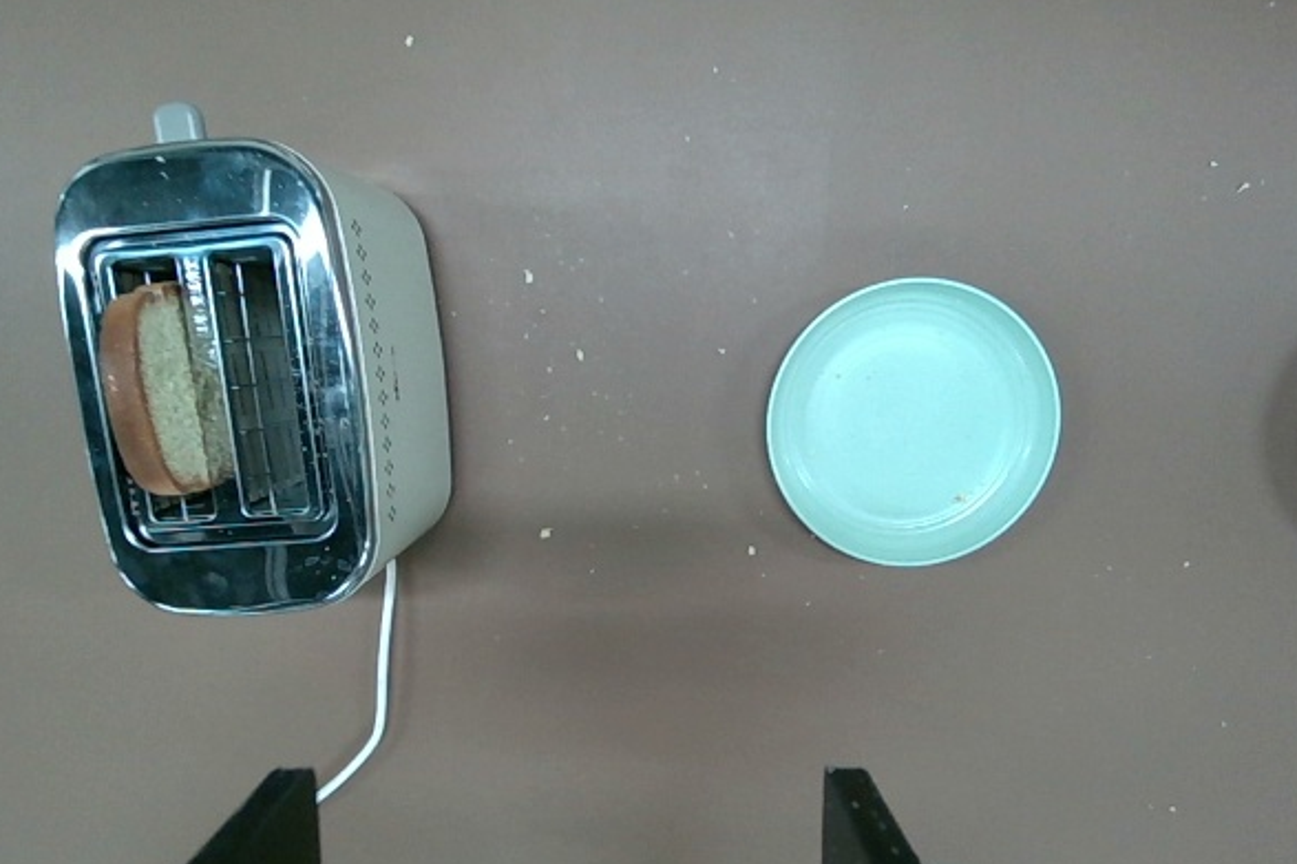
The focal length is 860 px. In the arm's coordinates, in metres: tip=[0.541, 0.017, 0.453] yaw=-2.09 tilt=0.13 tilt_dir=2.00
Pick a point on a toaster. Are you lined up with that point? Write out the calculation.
Toaster: pixel (299, 264)
Going straight down, the gripper lands at: (660, 427)
Offset right in the image: about -0.173 m
Offset up in the image: about 0.112 m
Image right, in the arm's axes = (cos(yaw), sin(yaw)) = (cos(-2.09), sin(-2.09)) = (-0.496, -0.868)
Image up, in the arm's axes = (-sin(yaw), cos(yaw)) = (0.868, -0.496)
Move = offset right * image right + offset up * image up = -0.173 * (-0.496, -0.868) + 0.112 * (0.868, -0.496) = (0.183, 0.095) m
Goal = tip + move = (0.541, 0.017) + (0.183, 0.095) = (0.724, 0.112) m
Length of the move = sqrt(0.183^2 + 0.095^2) = 0.206 m
Lined up (within 0.02 m)? 0.206 >= 0.02, so no
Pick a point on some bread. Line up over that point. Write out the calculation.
Bread: pixel (157, 376)
Going straight down, the gripper lands at: (660, 427)
Offset right in the image: about -0.234 m
Offset up in the image: about 0.059 m
Image right, in the arm's axes = (cos(yaw), sin(yaw)) = (cos(-2.09), sin(-2.09)) = (-0.496, -0.868)
Image up, in the arm's axes = (-sin(yaw), cos(yaw)) = (0.868, -0.496)
Move = offset right * image right + offset up * image up = -0.234 * (-0.496, -0.868) + 0.059 * (0.868, -0.496) = (0.167, 0.174) m
Goal = tip + move = (0.541, 0.017) + (0.167, 0.174) = (0.708, 0.191) m
Length of the move = sqrt(0.167^2 + 0.174^2) = 0.241 m
Lined up already (within 0.02 m)? 0.241 >= 0.02, so no
